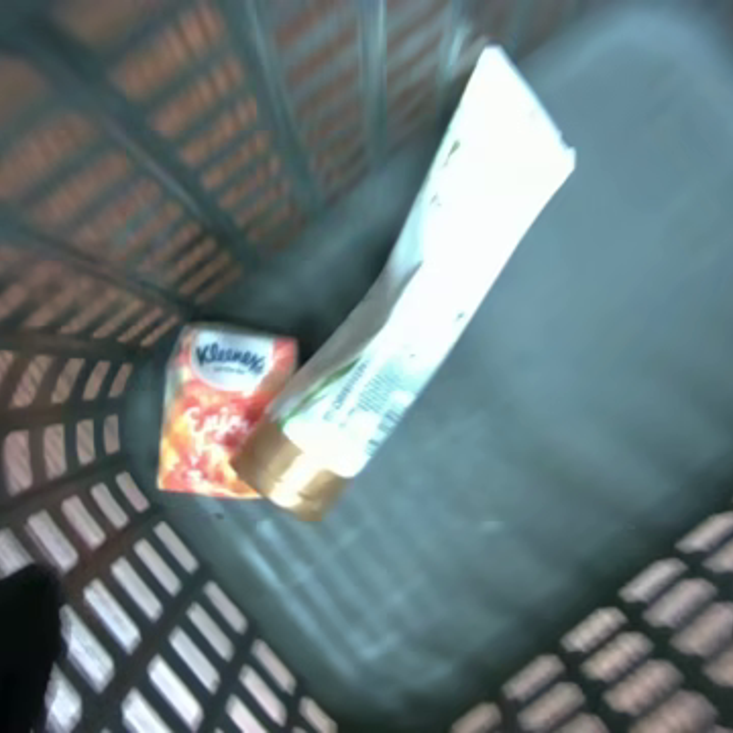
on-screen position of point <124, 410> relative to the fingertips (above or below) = above
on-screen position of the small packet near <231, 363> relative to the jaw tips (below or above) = above
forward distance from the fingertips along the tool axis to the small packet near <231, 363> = 19.7 centimetres
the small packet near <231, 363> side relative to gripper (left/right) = left
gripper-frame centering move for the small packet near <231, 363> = left 7.2 centimetres and down 5.7 centimetres
